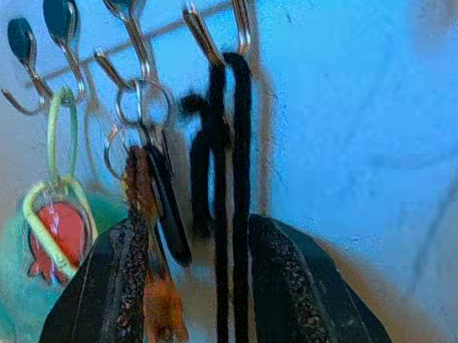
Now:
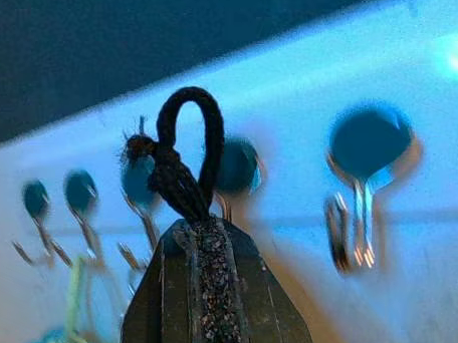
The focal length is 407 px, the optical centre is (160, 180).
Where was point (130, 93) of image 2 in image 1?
out of view
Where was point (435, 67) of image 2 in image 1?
out of view
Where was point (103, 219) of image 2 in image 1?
[88, 39]
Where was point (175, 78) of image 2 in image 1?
out of view
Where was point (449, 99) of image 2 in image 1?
out of view
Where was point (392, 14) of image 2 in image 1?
out of view
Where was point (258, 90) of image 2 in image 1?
out of view
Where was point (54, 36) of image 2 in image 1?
out of view
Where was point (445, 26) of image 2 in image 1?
out of view
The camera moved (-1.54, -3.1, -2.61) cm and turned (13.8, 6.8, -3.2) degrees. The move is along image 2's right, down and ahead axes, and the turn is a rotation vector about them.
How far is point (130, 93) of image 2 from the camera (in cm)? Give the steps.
In image 1: out of view, so can't triangulate
Estimated depth ≈ 15.4 cm
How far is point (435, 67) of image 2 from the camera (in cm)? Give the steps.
In image 1: out of view, so can't triangulate
Estimated depth ≈ 8.8 cm
